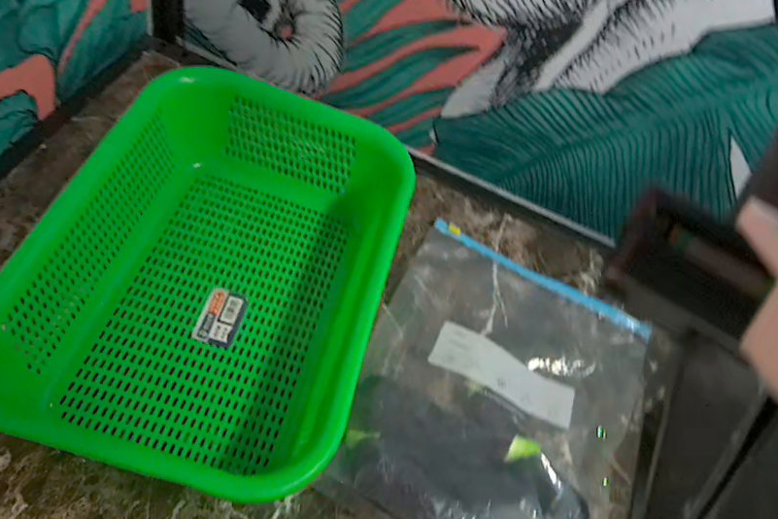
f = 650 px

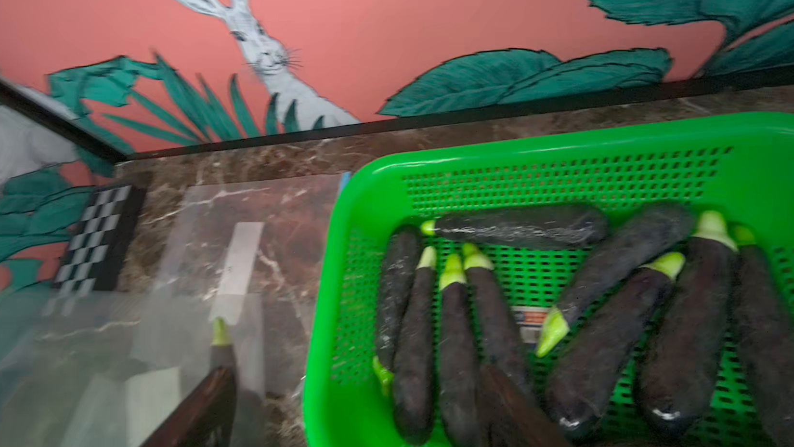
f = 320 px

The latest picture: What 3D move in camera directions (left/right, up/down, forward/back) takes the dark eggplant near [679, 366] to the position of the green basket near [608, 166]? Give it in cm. Left by 1.7 cm / up by 13.3 cm / forward by 4.2 cm
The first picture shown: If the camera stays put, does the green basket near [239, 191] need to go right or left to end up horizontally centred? Right
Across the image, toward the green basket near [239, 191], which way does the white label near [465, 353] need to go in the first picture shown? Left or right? Left
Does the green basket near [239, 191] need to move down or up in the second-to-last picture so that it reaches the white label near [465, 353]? Down
